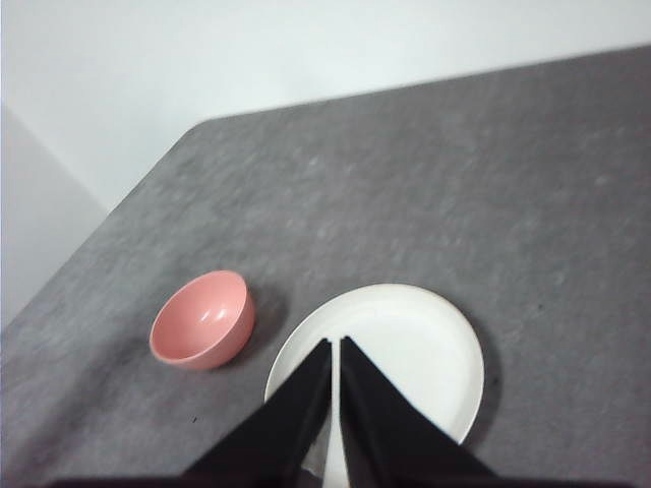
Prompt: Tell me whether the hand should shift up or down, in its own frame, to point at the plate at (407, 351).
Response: down

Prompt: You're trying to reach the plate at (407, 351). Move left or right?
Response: right

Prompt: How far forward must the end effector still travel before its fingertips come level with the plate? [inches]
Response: 10.3 in

